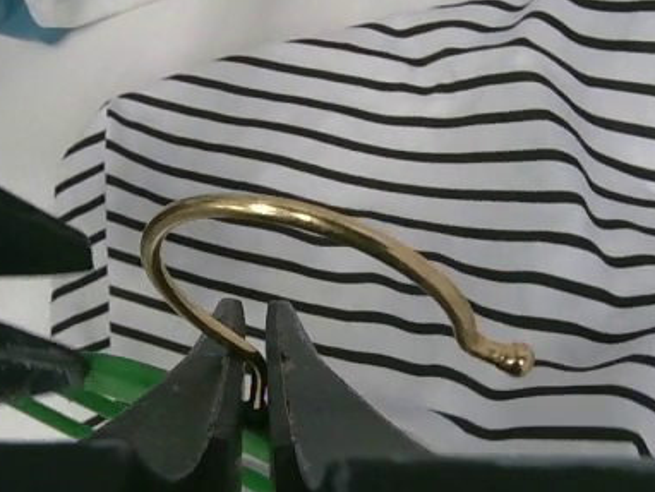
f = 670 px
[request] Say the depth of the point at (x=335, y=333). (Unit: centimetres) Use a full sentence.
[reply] The point at (x=335, y=333) sits 35.3 cm from the camera.
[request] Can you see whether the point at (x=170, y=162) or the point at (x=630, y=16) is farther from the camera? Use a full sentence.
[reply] In terms of distance to the camera, between the point at (x=170, y=162) and the point at (x=630, y=16) the larger belongs to the point at (x=170, y=162).
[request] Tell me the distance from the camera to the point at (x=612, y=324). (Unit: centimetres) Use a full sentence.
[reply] Looking through the camera, the point at (x=612, y=324) is about 32.5 cm away.
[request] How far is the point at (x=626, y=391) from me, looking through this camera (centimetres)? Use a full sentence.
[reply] Along the camera's viewing axis, the point at (x=626, y=391) is 32.2 cm out.
